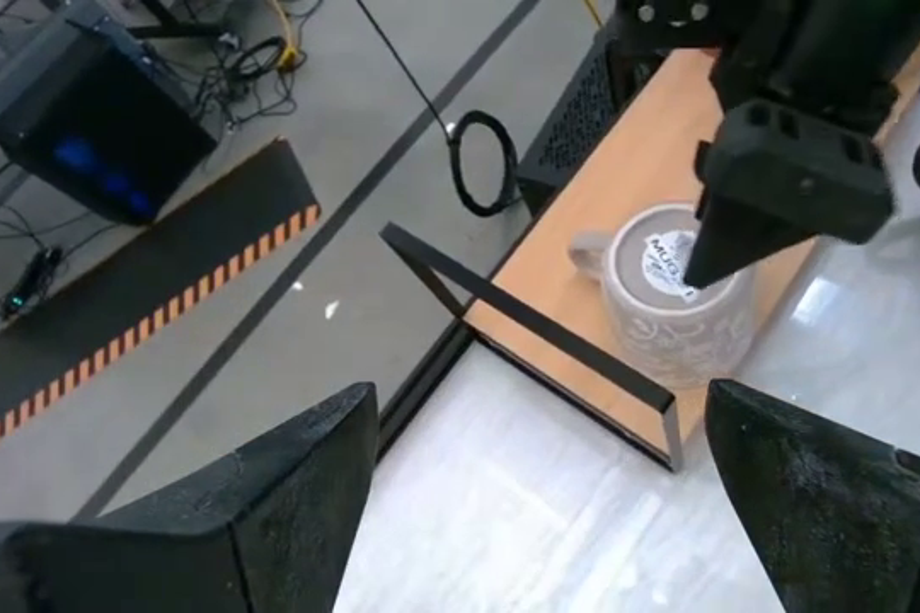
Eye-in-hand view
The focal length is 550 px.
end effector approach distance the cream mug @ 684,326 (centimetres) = 20
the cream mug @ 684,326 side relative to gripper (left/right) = right
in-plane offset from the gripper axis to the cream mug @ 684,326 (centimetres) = right by 10, down by 6
